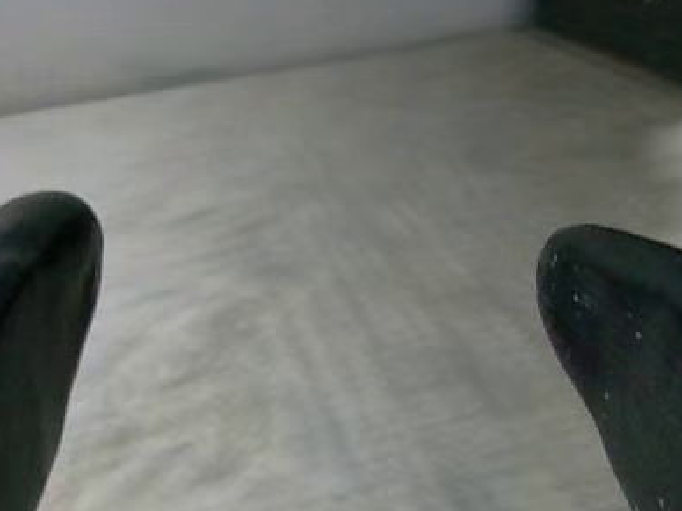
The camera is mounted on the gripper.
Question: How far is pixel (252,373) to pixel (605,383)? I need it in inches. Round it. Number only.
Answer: 23

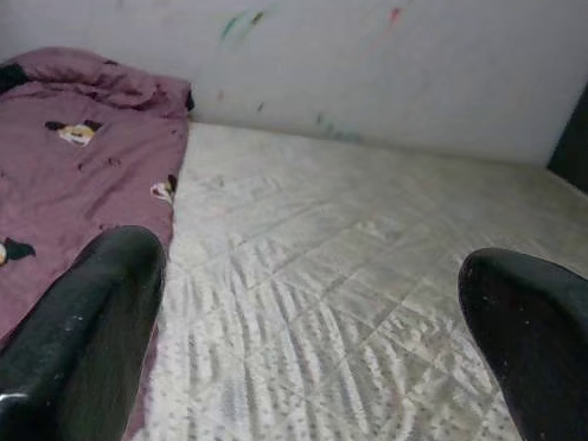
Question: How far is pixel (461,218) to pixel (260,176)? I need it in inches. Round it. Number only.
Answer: 19

